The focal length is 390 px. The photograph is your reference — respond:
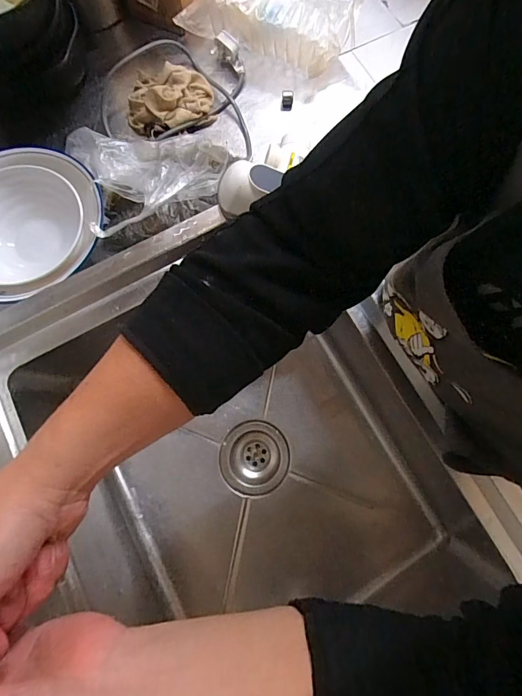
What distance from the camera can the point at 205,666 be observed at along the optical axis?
0.235 m

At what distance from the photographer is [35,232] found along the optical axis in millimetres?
551

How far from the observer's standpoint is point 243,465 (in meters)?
0.684

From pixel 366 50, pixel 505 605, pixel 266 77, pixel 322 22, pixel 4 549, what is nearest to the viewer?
pixel 4 549

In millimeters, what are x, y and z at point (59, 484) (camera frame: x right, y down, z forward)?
(-115, 74, 245)

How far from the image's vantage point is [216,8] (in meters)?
0.573

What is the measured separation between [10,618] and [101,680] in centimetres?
6.4

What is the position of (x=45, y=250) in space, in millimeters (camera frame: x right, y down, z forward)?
(-306, -145, 552)

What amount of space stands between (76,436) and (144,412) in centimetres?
3.9

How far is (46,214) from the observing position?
0.554 meters

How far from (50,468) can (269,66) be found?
712 mm

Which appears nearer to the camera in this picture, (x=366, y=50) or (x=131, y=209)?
(x=131, y=209)

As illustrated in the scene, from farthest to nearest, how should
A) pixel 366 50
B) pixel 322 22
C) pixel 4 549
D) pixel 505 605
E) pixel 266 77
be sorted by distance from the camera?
pixel 366 50
pixel 266 77
pixel 322 22
pixel 505 605
pixel 4 549

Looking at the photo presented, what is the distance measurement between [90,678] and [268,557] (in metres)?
0.443

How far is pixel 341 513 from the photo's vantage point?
25.63 inches

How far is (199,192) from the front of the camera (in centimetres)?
52.2

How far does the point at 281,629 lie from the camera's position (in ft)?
0.848

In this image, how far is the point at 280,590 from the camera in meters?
0.618

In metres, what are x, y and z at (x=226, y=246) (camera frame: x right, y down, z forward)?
(-0.023, -0.071, 0.254)

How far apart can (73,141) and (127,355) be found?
1.412 feet

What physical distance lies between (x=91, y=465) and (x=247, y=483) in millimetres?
438

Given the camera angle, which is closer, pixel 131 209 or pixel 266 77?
pixel 131 209

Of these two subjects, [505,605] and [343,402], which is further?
[343,402]
